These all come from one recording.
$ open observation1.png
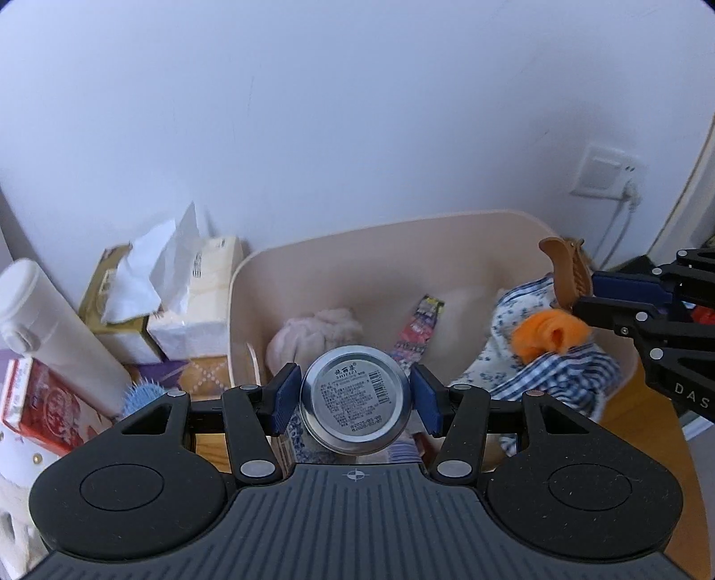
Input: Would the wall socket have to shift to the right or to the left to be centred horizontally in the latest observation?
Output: Left.
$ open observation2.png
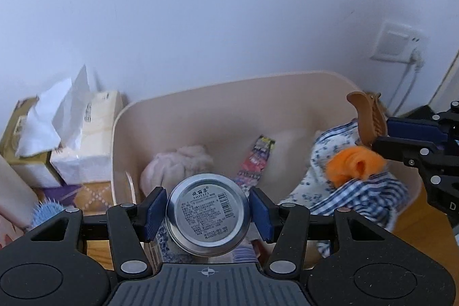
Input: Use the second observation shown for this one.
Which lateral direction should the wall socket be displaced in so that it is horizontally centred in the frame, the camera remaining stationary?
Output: Left.
